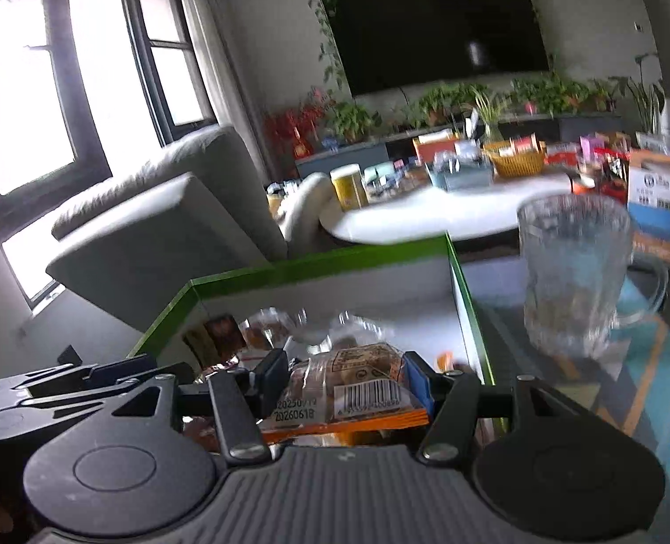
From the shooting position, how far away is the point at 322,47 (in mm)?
2060

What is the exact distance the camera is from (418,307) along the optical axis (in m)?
0.305

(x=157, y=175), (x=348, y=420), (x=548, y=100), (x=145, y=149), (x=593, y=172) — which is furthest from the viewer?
(x=548, y=100)

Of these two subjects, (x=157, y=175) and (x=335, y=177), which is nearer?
(x=157, y=175)

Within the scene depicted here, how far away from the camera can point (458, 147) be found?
3.117 feet

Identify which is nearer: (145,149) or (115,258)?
(115,258)

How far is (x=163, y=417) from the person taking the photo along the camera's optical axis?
6.5 cm

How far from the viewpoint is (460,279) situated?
8.60 inches

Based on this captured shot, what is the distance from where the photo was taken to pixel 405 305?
0.311 meters

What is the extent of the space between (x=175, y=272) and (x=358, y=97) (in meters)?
2.156

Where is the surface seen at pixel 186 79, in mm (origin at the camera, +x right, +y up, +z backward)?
(-1080, 1385, -1893)

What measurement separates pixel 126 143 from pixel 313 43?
1.549 meters

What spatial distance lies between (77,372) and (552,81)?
9.467ft

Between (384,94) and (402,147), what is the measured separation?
0.463 metres

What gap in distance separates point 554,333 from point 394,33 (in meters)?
2.485

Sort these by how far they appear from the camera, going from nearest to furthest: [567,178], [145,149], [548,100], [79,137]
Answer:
[567,178]
[79,137]
[145,149]
[548,100]

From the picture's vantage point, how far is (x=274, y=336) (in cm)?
27.8

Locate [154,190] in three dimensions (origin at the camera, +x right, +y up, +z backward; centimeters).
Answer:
(-32.5, 14.8, -51.6)

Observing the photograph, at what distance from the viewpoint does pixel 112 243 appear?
538 millimetres

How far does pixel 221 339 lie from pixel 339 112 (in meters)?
2.260

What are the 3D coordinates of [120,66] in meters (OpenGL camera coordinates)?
(-1.238, 1.181, -1.296)

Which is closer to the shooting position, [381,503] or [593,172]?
[381,503]

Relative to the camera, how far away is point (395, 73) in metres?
2.076
